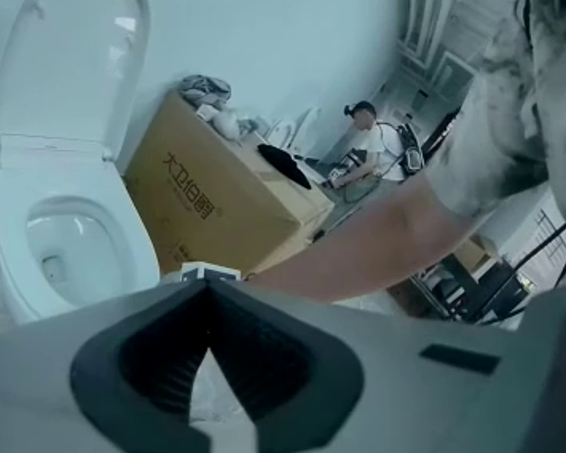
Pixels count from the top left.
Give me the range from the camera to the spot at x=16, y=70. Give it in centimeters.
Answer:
23.1
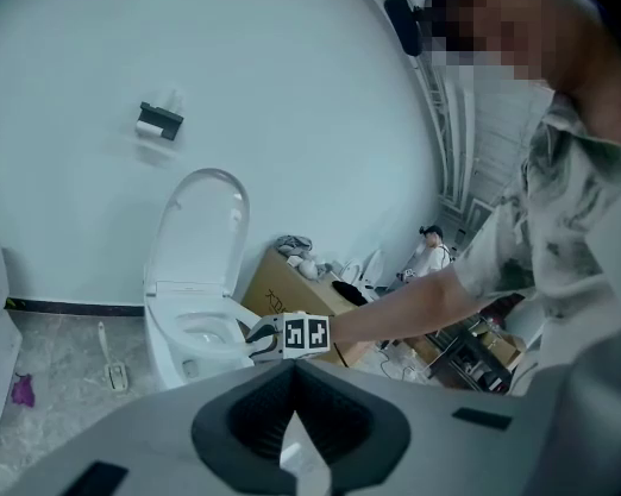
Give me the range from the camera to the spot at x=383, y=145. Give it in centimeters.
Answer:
150.8
